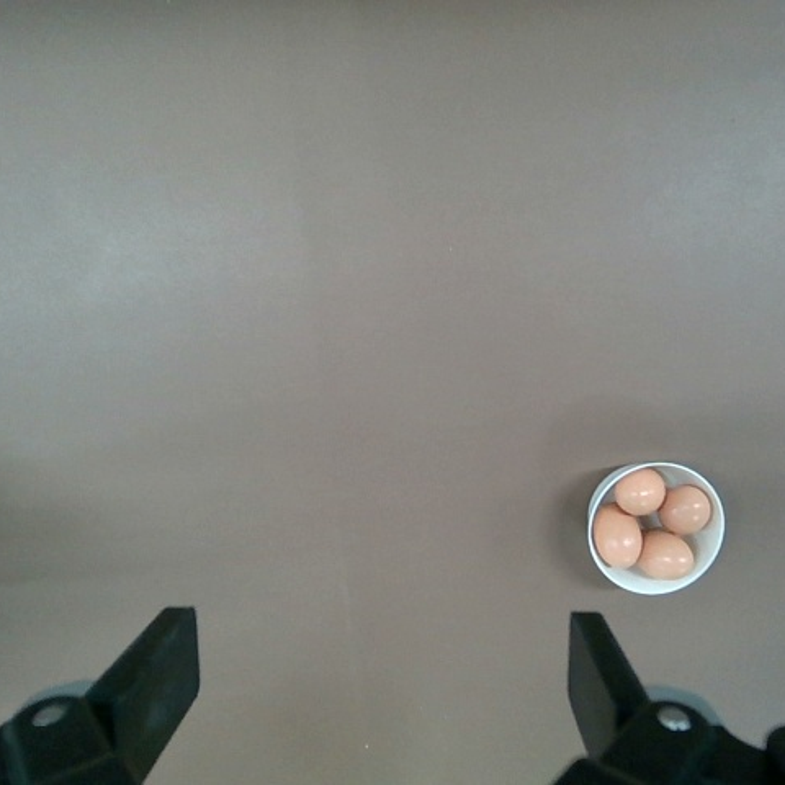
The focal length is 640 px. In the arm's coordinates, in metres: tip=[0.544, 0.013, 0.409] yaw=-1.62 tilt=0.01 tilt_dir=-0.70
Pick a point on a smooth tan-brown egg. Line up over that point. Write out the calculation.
Smooth tan-brown egg: pixel (640, 491)
Spot straight below the gripper: (413, 410)
Gap right in the image ≈ 0.193 m
Gap up in the image ≈ -0.066 m
Image right, in the arm's axes = (cos(yaw), sin(yaw)) = (cos(-1.62), sin(-1.62)) = (-0.049, -0.999)
Image up, in the arm's axes = (-sin(yaw), cos(yaw)) = (0.999, -0.049)
Move = gap right * image right + gap up * image up = 0.193 * (-0.049, -0.999) + (-0.066) * (0.999, -0.049) = (-0.075, -0.190) m
New position = tip + move = (0.544, 0.013) + (-0.075, -0.190) = (0.469, -0.177) m
Distance to move = sqrt((-0.075)^2 + (-0.190)^2) = 0.204 m
Lined up to begin with (within 0.02 m)? 0.204 >= 0.02, so no
